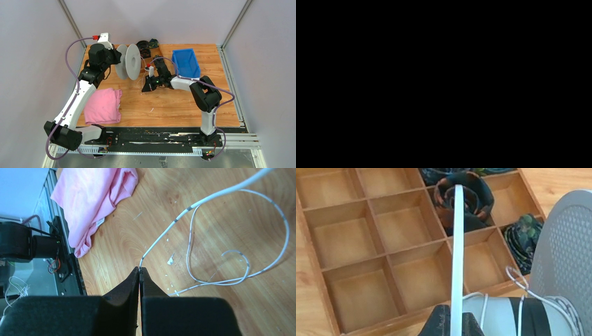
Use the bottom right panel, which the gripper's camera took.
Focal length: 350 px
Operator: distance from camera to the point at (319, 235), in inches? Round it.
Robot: about 19 in
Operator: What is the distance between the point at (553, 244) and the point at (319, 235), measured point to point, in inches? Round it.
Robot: about 14 in
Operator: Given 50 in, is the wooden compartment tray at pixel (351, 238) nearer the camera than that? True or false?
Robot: true
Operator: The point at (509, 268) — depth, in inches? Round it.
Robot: about 20 in
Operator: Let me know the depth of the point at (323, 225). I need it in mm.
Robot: about 491 mm
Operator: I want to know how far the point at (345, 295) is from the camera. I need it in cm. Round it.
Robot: about 46 cm
